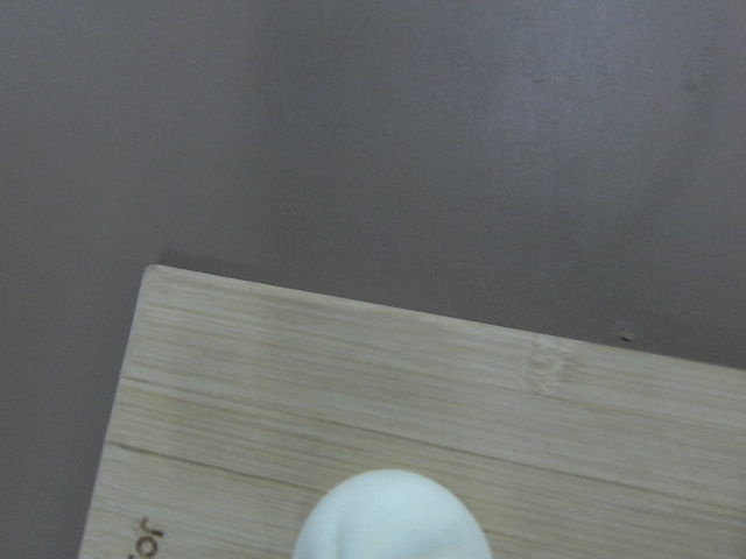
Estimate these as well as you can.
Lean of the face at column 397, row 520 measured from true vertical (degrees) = 50
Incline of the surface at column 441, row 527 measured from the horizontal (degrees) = 46
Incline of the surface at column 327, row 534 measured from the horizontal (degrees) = 42
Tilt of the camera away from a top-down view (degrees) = 9
